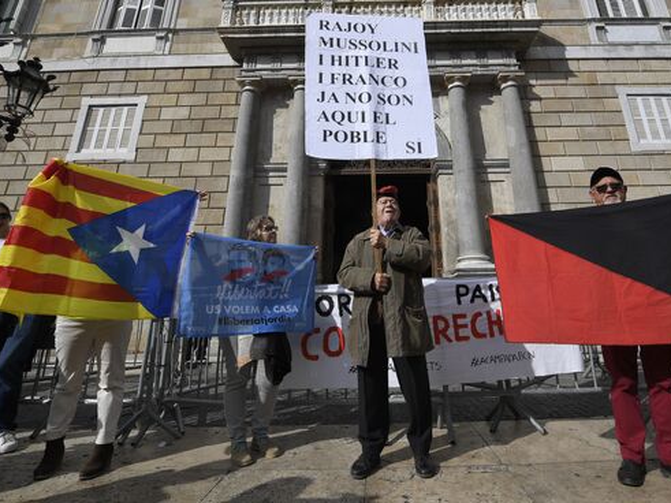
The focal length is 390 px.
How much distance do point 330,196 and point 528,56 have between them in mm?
6795

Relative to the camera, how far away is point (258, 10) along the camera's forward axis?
36.3ft

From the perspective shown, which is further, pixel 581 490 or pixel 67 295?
pixel 67 295

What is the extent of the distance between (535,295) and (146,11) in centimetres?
1428

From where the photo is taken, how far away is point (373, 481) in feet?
8.09

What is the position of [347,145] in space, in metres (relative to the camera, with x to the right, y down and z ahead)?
(0.10, -0.82, 3.05)

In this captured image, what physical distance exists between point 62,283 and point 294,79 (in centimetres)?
898

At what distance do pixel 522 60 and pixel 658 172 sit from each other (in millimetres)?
4590

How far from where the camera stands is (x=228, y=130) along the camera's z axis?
35.2 feet

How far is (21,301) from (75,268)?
379 millimetres

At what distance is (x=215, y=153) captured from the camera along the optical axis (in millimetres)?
10548

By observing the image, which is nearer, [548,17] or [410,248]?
[410,248]

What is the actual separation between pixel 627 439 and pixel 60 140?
13.2 meters

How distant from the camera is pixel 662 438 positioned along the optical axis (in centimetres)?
226

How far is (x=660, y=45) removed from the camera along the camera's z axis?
410 inches

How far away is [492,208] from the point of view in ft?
31.2

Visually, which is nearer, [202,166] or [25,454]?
[25,454]

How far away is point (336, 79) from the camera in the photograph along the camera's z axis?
3.23 meters

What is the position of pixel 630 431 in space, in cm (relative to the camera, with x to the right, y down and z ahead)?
(184, 112, 231)

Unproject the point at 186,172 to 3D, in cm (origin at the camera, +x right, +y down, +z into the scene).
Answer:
(-377, -201, 1043)

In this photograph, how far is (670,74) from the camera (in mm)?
10161

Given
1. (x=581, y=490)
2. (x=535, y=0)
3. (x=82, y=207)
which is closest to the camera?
(x=581, y=490)

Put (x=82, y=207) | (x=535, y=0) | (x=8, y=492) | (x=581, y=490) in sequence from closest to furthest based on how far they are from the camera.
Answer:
1. (x=581, y=490)
2. (x=8, y=492)
3. (x=82, y=207)
4. (x=535, y=0)
